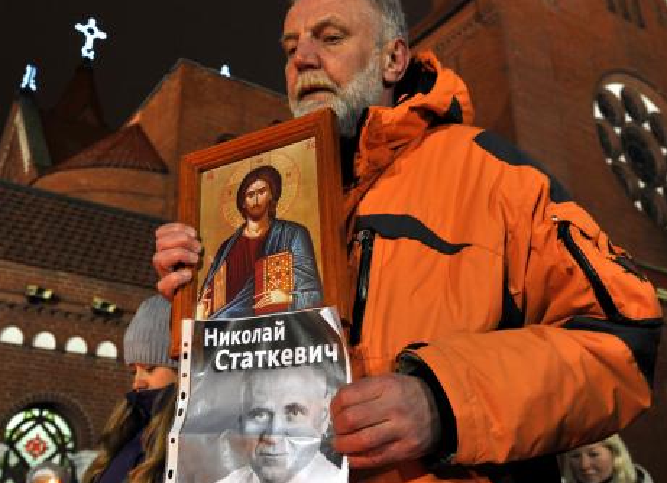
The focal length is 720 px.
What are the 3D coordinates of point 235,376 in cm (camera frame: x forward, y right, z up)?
(129, -18, -24)

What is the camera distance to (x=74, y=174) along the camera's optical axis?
19.4 metres

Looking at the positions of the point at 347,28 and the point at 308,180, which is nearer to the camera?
the point at 308,180

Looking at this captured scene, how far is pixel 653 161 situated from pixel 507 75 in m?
6.06

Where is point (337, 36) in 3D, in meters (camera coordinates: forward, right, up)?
(1.81, 0.01, 0.52)

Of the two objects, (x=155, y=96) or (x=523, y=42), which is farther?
(x=155, y=96)

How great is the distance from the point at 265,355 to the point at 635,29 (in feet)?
77.2

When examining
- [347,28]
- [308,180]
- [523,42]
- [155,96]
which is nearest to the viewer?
[308,180]

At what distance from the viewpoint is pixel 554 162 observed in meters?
16.7

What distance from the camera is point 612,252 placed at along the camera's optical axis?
4.85ft

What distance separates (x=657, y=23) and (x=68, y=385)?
20647 mm

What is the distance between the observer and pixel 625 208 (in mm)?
18489

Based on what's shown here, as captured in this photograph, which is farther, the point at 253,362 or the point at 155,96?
the point at 155,96

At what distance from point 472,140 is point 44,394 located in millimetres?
10515

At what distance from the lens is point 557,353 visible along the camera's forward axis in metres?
1.27

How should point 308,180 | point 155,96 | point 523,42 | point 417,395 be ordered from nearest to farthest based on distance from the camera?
point 417,395 → point 308,180 → point 523,42 → point 155,96

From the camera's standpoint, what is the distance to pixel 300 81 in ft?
5.87

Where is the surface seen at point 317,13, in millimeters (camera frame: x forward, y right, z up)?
(1831, -41, 583)

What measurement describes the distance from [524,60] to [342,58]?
17038mm

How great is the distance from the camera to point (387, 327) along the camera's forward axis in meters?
1.43

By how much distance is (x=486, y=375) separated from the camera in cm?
121

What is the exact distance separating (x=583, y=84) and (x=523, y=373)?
64.0 ft

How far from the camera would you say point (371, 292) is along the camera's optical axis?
4.79 feet
